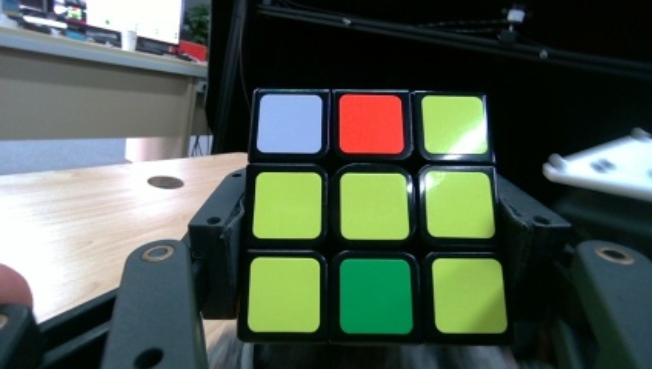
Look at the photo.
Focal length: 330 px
what is distance of the cube @ (372, 214) to the camera
Answer: The cube @ (372, 214) sits about 0.076 meters away.
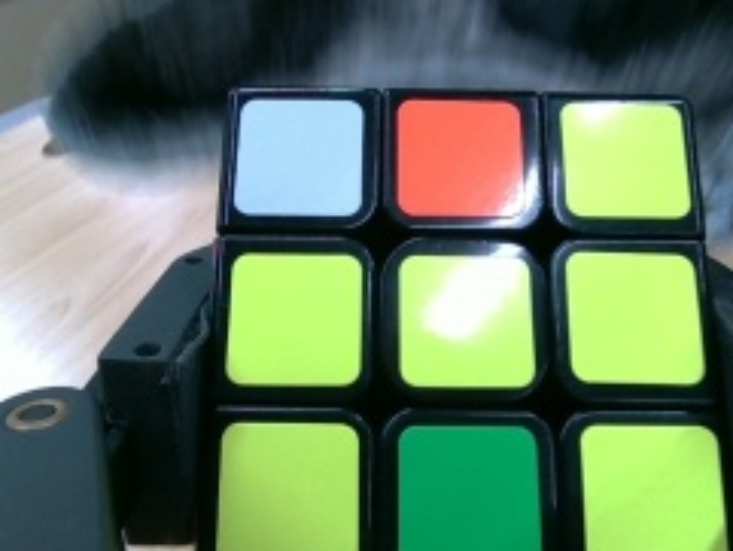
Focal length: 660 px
what is distance of the surface at (570, 512) to the camera
Answer: The surface at (570, 512) sits about 0.069 meters away.
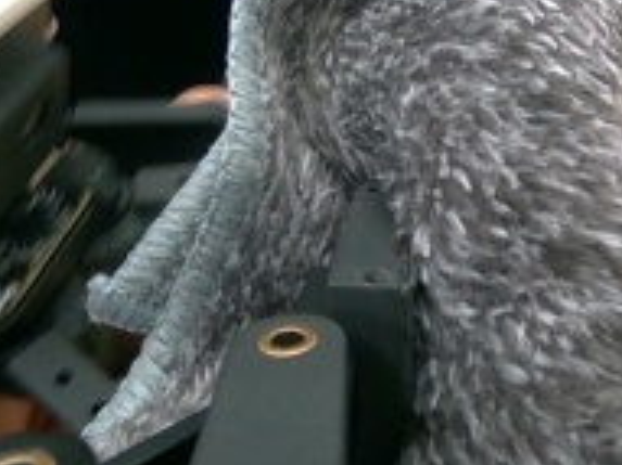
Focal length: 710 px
what is distance of the grey fuzzy cloth @ (499, 121) to the camera
Answer: The grey fuzzy cloth @ (499, 121) sits about 0.082 meters away.
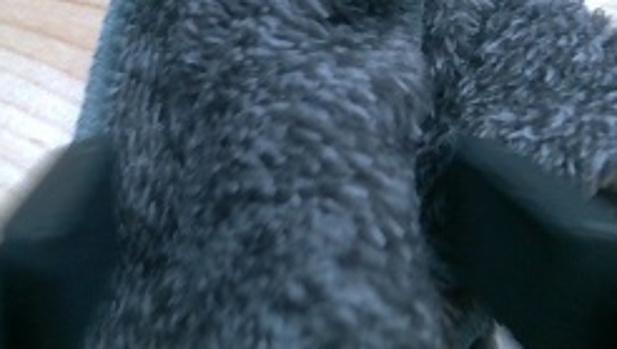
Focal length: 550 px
what is distance of the surface at (61, 207) to the camera
Answer: The surface at (61, 207) sits about 0.067 meters away.
